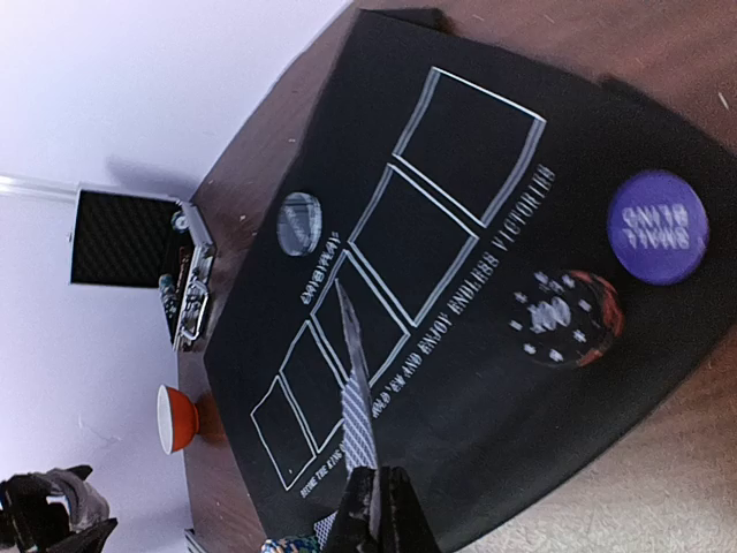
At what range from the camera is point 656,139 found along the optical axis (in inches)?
5.47

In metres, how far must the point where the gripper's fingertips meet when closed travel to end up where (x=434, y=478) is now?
0.146

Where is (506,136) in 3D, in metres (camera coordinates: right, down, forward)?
(0.075, -0.077, 0.204)

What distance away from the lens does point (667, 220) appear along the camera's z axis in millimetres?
129

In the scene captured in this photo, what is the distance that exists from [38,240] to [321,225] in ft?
2.345

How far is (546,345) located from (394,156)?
0.594 ft

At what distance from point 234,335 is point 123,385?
43.9 cm

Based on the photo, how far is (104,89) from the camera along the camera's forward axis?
442mm

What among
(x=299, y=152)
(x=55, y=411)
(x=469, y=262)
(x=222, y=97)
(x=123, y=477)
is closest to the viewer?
(x=469, y=262)

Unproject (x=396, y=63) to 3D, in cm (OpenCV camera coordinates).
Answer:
(1.8, -16.2, 27.4)

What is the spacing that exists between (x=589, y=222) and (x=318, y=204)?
0.238 meters

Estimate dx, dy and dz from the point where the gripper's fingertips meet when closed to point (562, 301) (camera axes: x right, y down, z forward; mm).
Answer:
(73, -44, 50)

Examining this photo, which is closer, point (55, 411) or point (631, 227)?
point (631, 227)

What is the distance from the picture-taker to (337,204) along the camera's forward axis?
0.323 m

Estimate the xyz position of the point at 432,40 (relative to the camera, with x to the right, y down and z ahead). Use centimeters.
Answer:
(4.2, -16.7, 24.6)

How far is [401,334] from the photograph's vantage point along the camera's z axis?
0.254m

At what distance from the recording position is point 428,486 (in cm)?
21.7

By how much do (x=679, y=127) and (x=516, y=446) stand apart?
0.176m

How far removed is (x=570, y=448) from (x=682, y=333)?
0.075 m

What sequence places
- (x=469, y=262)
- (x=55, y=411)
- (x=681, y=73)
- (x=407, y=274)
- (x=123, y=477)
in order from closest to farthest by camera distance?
1. (x=681, y=73)
2. (x=469, y=262)
3. (x=407, y=274)
4. (x=55, y=411)
5. (x=123, y=477)

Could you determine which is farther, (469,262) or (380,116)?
(380,116)

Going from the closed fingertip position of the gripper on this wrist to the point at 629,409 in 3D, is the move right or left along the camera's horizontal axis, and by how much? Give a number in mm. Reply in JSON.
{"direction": "right", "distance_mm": 111}

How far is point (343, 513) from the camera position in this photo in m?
0.069

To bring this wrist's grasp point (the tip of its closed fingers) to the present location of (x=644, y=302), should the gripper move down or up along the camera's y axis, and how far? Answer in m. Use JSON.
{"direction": "up", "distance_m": 0.042}

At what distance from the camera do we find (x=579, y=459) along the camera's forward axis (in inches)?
6.02

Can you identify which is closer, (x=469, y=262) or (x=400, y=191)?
(x=469, y=262)

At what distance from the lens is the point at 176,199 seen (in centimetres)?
68.7
